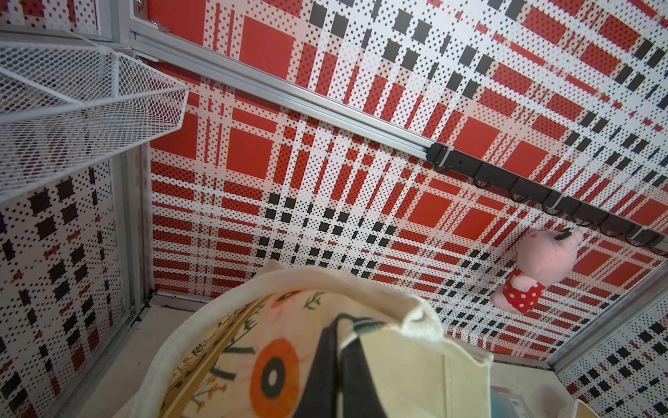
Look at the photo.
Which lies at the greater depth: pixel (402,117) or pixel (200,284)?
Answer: Pixel (200,284) is further away.
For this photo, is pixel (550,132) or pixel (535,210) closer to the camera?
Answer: Pixel (550,132), I think.
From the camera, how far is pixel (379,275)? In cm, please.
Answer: Approximately 57.7cm.
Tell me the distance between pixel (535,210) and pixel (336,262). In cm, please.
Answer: Estimated: 44.3cm.
